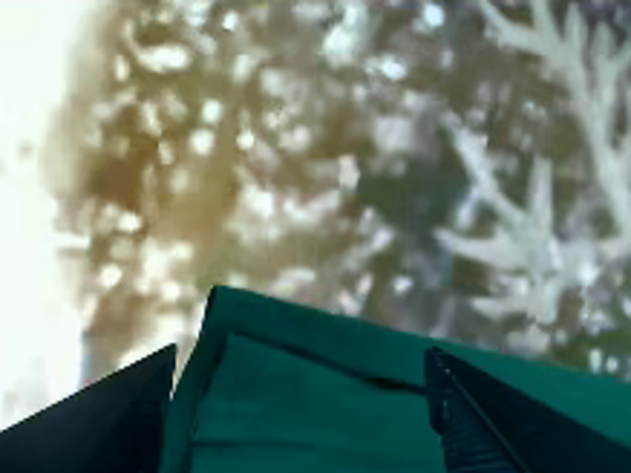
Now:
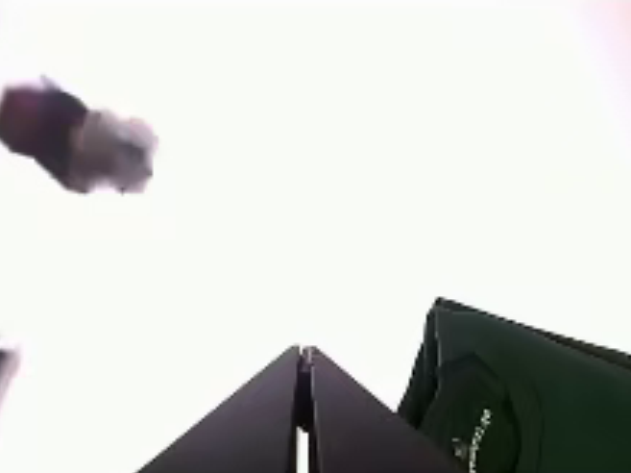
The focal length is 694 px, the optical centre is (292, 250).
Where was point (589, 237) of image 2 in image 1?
out of view
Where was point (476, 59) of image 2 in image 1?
out of view
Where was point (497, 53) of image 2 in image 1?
out of view
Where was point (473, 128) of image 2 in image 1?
out of view
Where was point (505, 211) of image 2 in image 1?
out of view
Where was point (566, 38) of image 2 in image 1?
out of view
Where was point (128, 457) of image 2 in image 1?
out of view
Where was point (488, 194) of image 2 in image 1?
out of view
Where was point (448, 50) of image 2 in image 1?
out of view
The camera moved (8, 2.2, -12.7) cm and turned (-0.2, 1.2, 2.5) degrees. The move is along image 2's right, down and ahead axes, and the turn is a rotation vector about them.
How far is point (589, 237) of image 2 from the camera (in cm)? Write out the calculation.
Same point in image 1: out of view, so can't triangulate
Depth by eye ≈ 55.6 cm
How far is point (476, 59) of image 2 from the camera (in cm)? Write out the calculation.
Same point in image 1: out of view, so can't triangulate
Depth by eye ≈ 50.0 cm
